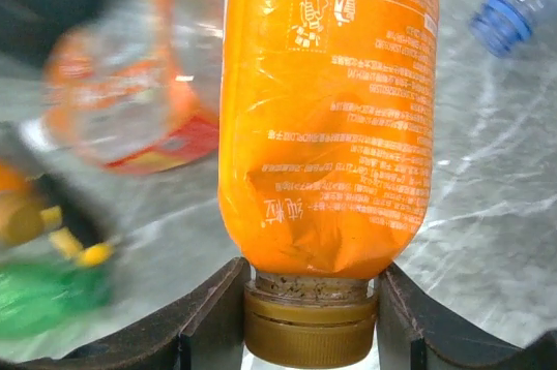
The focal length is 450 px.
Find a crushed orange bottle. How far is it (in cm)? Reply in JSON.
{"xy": [331, 26], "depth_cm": 10.9}
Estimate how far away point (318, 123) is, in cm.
11.0
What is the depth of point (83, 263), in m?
0.325
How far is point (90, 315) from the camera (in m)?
0.344
